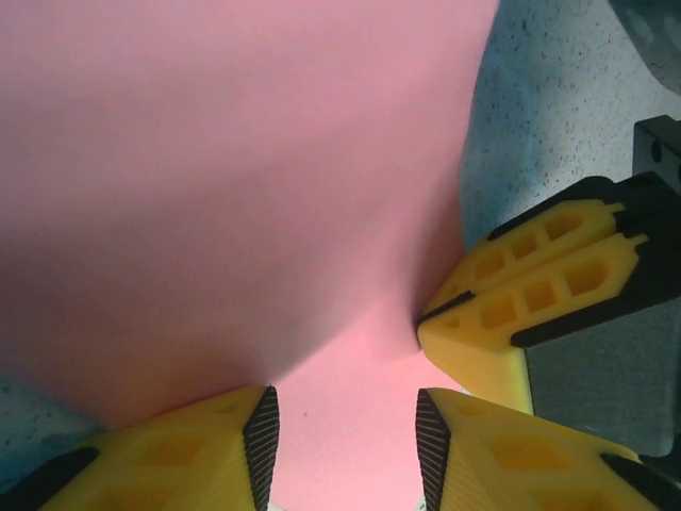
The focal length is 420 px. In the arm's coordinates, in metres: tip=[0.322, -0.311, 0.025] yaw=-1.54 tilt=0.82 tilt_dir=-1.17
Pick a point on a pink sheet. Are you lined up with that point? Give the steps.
Pink sheet: at (230, 210)
Going straight down, the gripper lands at: (304, 383)
Offset right in the picture ~ -0.019 m
Offset up in the picture ~ 0.045 m
Picture right, in the arm's axes = (cos(yaw), sin(yaw)) = (cos(-1.54), sin(-1.54)) = (0.031, -1.000)
Picture up, in the arm's axes = (-sin(yaw), cos(yaw)) = (1.000, 0.031)
Move = offset right * picture right + offset up * picture up = -0.019 * (0.031, -1.000) + 0.045 * (1.000, 0.031) = (0.044, 0.020) m
Goal = tip + move = (0.322, -0.311) + (0.044, 0.020) = (0.366, -0.291) m
Distance to move = sqrt(0.044**2 + 0.020**2) = 0.048 m
Lined up (within 0.02 m)? 0.048 >= 0.02, so no
